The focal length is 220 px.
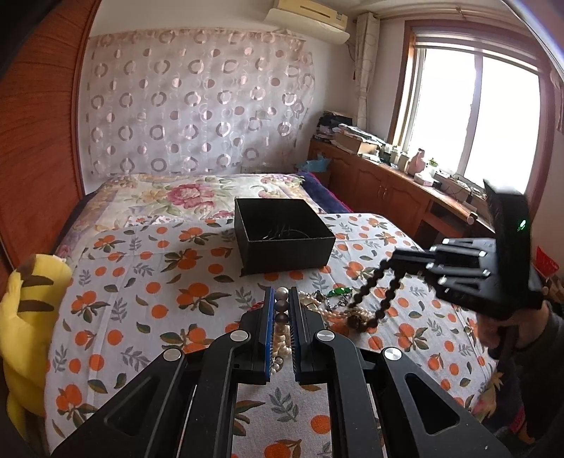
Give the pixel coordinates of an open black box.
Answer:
[282, 236]

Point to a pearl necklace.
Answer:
[281, 307]

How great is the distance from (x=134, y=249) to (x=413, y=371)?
0.377 m

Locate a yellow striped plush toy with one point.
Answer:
(21, 317)

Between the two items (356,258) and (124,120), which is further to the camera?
(124,120)

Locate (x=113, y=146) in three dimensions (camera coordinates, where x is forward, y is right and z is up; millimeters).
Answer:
(1450, -1597, 887)

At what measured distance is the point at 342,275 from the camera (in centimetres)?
32.8

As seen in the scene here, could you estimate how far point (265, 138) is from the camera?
6.775ft

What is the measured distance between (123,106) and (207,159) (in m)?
1.056

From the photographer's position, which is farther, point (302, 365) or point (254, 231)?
point (254, 231)

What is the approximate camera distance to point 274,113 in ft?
6.349

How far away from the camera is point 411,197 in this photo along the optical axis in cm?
128.5

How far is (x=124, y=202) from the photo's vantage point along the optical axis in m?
0.887

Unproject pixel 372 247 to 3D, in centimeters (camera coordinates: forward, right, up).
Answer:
(41.3, 18.5, -1.6)

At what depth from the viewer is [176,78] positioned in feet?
4.512

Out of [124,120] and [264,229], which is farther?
[124,120]

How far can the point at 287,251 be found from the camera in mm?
292

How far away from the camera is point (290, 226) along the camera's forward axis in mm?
404

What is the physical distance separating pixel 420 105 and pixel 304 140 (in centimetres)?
133.6

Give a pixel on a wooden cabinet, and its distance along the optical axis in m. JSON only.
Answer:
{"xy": [388, 190], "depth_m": 1.472}

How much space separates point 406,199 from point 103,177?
2.672 meters
